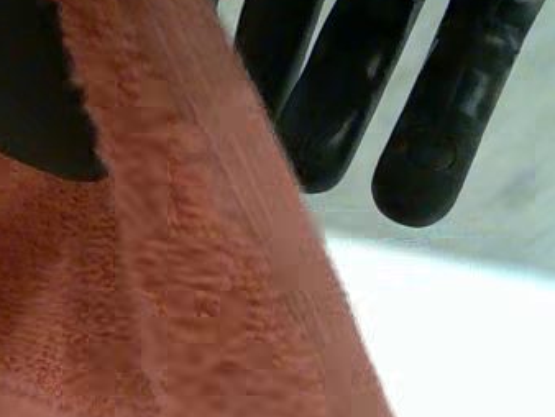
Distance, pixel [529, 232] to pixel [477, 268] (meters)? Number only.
0.054
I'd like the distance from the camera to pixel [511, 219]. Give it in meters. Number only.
0.569
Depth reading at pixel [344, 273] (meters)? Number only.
0.510
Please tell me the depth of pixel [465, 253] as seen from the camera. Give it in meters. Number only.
0.586
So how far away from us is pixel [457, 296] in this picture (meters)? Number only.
0.487
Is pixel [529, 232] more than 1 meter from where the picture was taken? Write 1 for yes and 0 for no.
0
